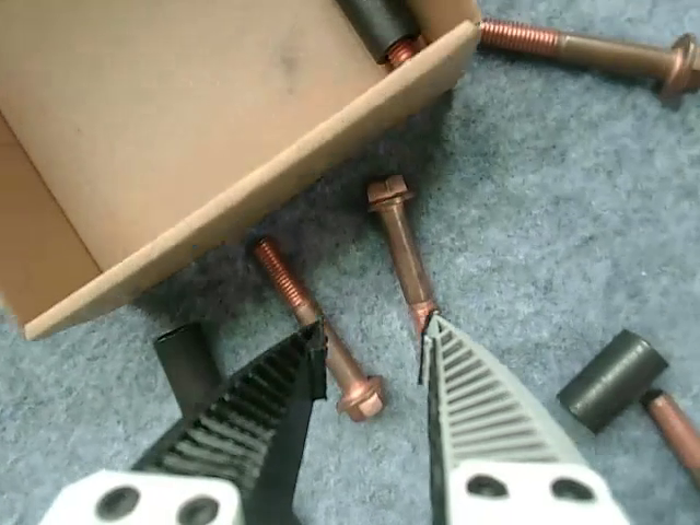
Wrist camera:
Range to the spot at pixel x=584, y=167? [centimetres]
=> approximately 17.4 cm
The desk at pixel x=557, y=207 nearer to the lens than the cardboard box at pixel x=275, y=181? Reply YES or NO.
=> NO
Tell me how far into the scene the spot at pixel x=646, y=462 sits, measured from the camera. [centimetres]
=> approximately 18.3 cm
